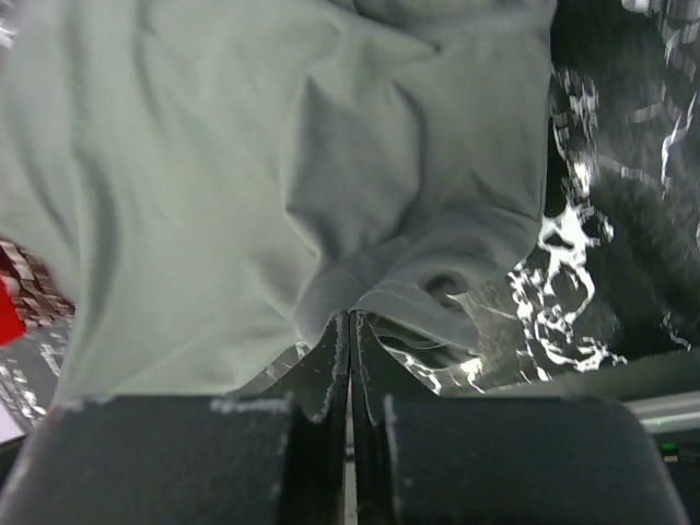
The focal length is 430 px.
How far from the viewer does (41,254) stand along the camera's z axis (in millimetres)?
467

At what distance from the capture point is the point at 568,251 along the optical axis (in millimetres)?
258

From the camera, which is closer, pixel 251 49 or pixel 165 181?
pixel 251 49

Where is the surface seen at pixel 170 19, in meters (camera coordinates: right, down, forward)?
(-0.132, -0.178, 0.304)

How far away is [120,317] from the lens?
403 mm

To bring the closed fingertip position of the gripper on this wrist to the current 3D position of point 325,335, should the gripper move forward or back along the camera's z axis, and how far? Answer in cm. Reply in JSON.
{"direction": "back", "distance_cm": 3.0}

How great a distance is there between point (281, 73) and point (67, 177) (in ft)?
0.839

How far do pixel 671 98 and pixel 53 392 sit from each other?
75.2cm

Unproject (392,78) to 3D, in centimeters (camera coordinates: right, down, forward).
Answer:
(2.2, -11.1, 25.0)

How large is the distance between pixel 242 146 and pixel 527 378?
0.263m

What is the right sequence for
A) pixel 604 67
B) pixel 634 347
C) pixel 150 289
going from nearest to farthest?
pixel 604 67, pixel 634 347, pixel 150 289

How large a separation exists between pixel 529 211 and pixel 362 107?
0.389ft

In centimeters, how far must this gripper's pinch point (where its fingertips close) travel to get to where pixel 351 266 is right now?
12.7

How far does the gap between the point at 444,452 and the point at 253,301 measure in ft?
1.073

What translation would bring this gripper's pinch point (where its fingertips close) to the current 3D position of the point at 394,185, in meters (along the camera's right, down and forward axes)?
(0.027, -0.070, 0.119)

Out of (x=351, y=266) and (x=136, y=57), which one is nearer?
(x=351, y=266)

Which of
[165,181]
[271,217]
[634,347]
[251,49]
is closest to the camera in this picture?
[634,347]

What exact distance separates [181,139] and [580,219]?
0.952 feet

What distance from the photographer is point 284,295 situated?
33.1 cm

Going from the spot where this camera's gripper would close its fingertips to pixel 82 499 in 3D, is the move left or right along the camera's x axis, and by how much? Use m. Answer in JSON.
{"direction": "left", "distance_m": 0.017}

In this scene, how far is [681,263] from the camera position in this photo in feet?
0.771

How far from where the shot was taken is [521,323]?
28.6 cm

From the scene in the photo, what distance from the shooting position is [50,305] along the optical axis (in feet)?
1.719

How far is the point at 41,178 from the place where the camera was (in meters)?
0.415

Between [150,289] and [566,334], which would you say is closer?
[566,334]

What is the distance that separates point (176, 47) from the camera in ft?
1.015

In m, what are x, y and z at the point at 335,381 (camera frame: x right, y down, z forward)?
(-0.004, 0.024, 0.090)
